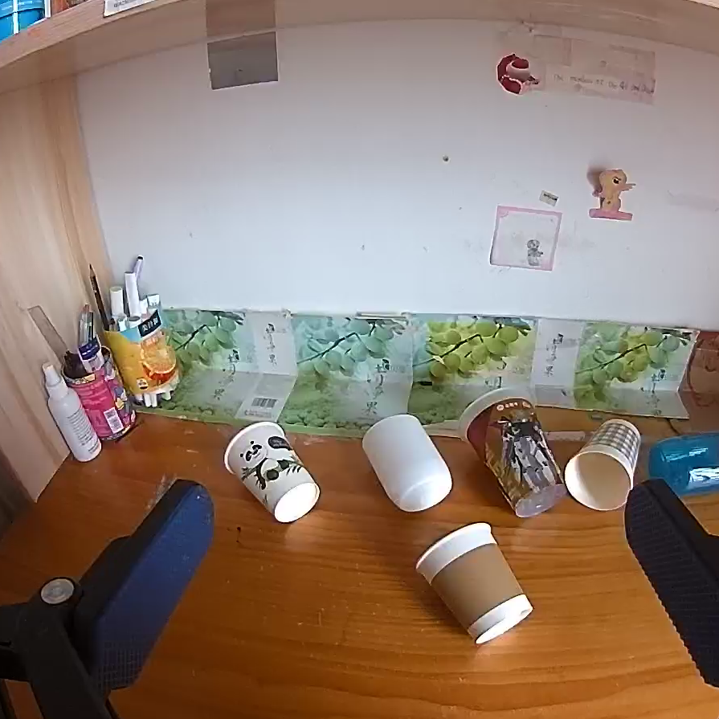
If this photo were printed on clear film and viewed from the back, would the panda cup at <271, 472> be on the right or left of the white cup at <407, 462>? right
To get the spray bottle at <70, 404> sliding away from the blue cup at <699, 462>, which side of it do I hit, left or right, camera view? right
For someone standing behind the camera and facing the same way, is the blue cup at <699, 462> to their right or left of the spray bottle at <70, 404>? right
Were the photo printed and hung upside down on a wall, which of the panda cup at <271, 472> or the brown sleeved paper cup at <475, 582> would be seen nearer the ceiling? the brown sleeved paper cup
To bring the checked cup at <606, 466> into the middle of the view after focusing on the brown sleeved paper cup at <475, 582>, should I tell the operator to pan left or right? right
Pushing it away from the image centre, which direction does the brown sleeved paper cup at <475, 582> go: left or right? right
